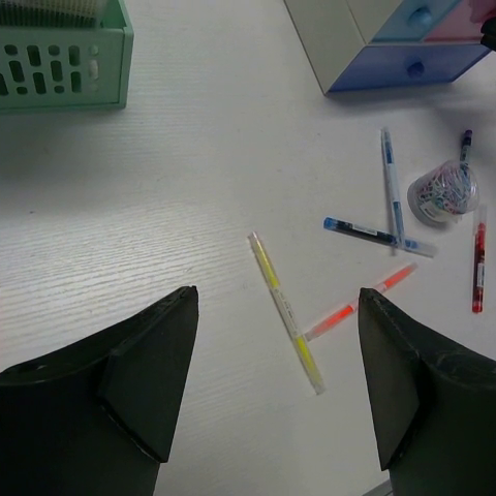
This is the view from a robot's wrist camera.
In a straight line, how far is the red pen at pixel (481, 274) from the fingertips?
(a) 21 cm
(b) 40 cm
b
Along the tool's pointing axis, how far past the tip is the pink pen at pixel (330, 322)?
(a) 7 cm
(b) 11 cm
b
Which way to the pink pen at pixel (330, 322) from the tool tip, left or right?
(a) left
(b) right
b
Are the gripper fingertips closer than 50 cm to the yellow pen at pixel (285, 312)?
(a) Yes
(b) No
a
